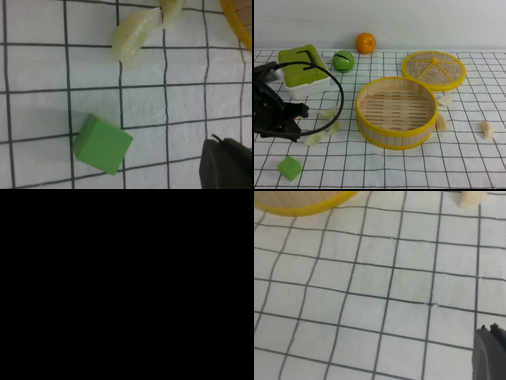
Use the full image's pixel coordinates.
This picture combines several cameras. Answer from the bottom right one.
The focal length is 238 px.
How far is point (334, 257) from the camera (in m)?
0.296
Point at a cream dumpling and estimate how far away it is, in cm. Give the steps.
Position in the image: (471, 199)
Edges: (460, 200), (483, 200)
Span in the image = 483 − 460 = 23 px
Real span ≈ 2.8 cm
Distance = focal length × real span / span in the image = 238 × 2.8 / 23 = 29.0 cm
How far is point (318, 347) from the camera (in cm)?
25.6
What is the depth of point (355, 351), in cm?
25.0
